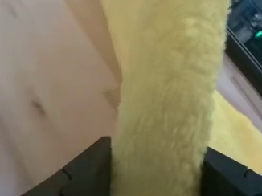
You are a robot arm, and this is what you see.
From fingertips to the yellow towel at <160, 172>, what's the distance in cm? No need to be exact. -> 3 centimeters
